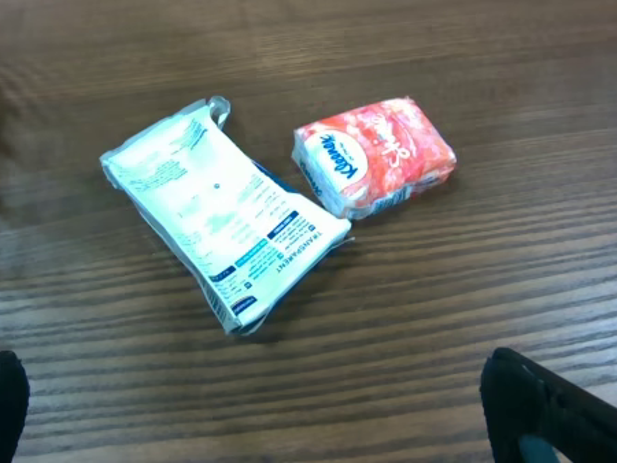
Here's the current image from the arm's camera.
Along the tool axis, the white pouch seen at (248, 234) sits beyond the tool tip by 0.116 meters.
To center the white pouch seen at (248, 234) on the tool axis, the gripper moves 0.004 meters to the left and 0.028 meters down.
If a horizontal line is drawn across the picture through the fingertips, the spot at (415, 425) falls below it.
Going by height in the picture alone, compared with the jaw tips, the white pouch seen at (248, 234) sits higher.
